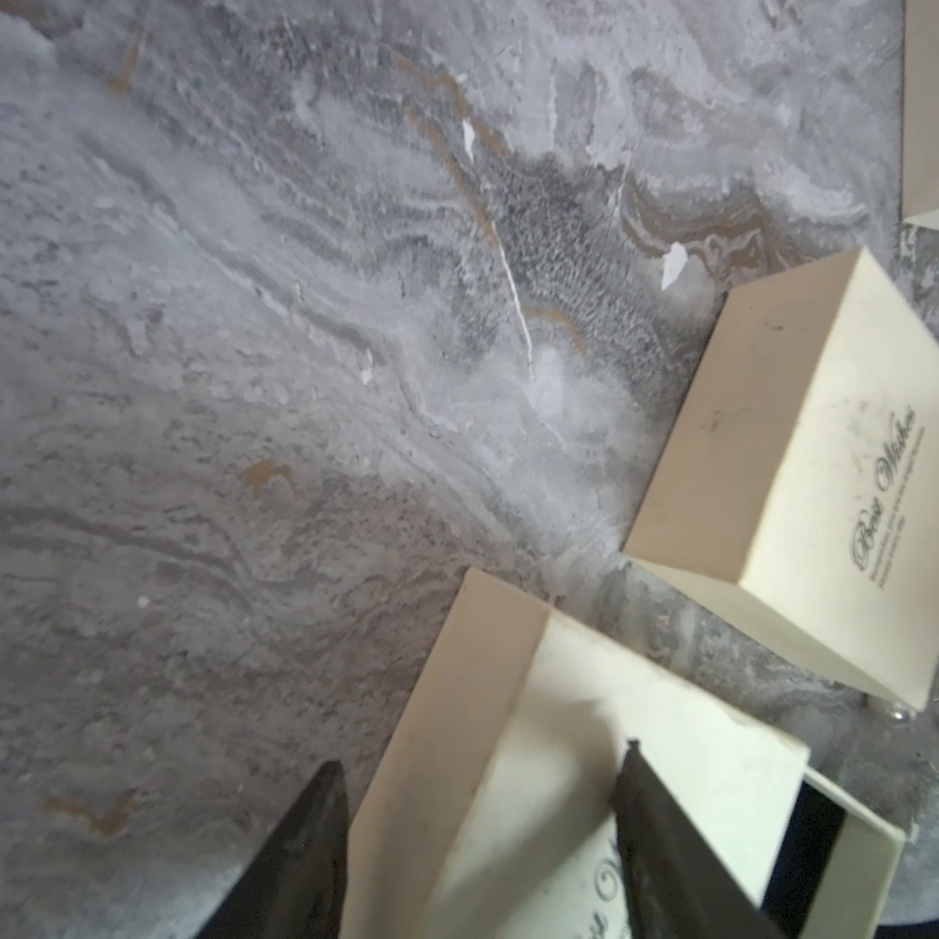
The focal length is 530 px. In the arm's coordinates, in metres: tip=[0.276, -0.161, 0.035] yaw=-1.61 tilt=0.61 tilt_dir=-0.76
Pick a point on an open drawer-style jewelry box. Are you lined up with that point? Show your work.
Open drawer-style jewelry box: at (563, 812)
Spot straight below the gripper: (479, 778)
Error right in the image ≈ 0.010 m
Error up in the image ≈ -0.002 m
Image right, in the arm's axes = (cos(yaw), sin(yaw)) = (cos(-1.61), sin(-1.61)) = (-0.039, -0.999)
Image up, in the arm's axes = (-sin(yaw), cos(yaw)) = (0.999, -0.039)
Move = error right × image right + error up × image up = 0.010 × (-0.039, -0.999) + (-0.002) × (0.999, -0.039) = (-0.002, -0.010) m
Goal = tip + move = (0.276, -0.161) + (-0.002, -0.010) = (0.274, -0.171) m
Distance to move = √((-0.002)² + (-0.010)²) = 0.010 m
Lined up (within 0.02 m)? 0.010 < 0.02, so yes
